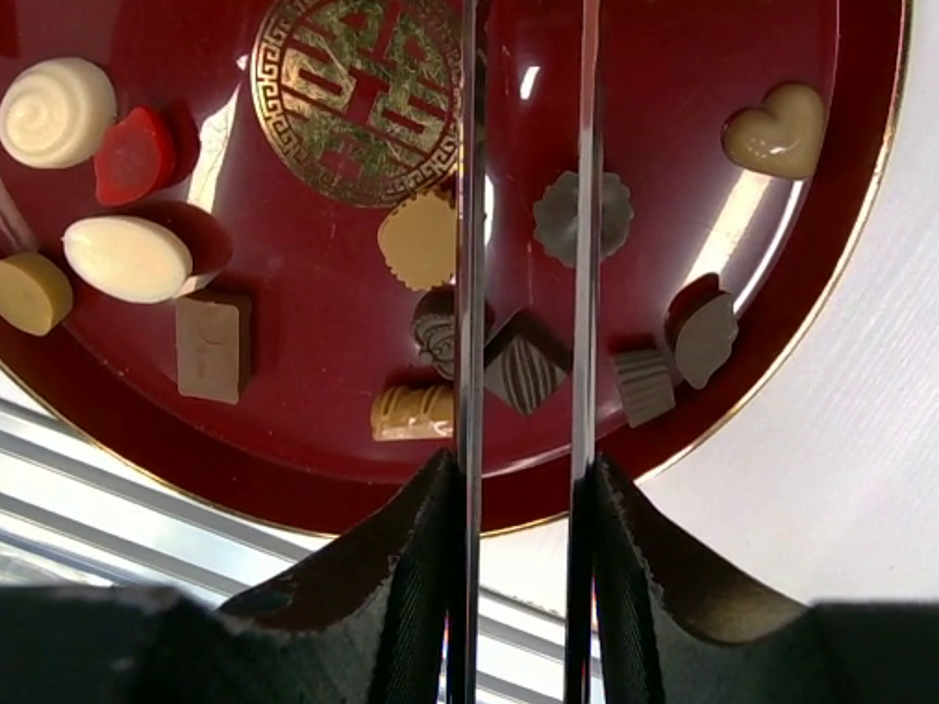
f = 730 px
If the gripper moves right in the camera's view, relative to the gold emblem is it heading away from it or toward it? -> away from it
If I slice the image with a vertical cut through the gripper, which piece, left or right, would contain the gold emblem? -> left
